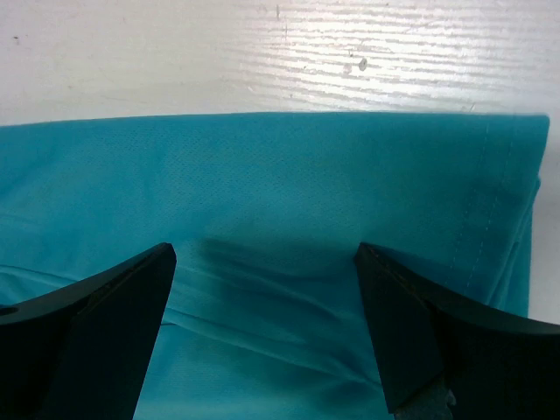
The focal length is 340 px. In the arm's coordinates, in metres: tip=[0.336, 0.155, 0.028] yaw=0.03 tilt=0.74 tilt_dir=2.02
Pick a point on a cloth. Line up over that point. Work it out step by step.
Cloth: at (262, 175)
Going straight down, the gripper lands at: (271, 248)
Error right in the image ~ -0.005 m
Error up in the image ~ 0.033 m
Image right, in the arm's axes = (cos(yaw), sin(yaw)) = (cos(0.03), sin(0.03)) = (1.000, 0.030)
Image up, in the arm's axes = (-sin(yaw), cos(yaw)) = (-0.030, 1.000)
Move = error right * image right + error up * image up = -0.005 * (1.000, 0.030) + 0.033 * (-0.030, 1.000) = (-0.006, 0.033) m
New position = tip + move = (0.336, 0.155) + (-0.006, 0.033) = (0.330, 0.188) m
Distance to move = sqrt((-0.006)**2 + 0.033**2) = 0.034 m
Lined up before moving (within 0.02 m)? 0.034 >= 0.02, so no
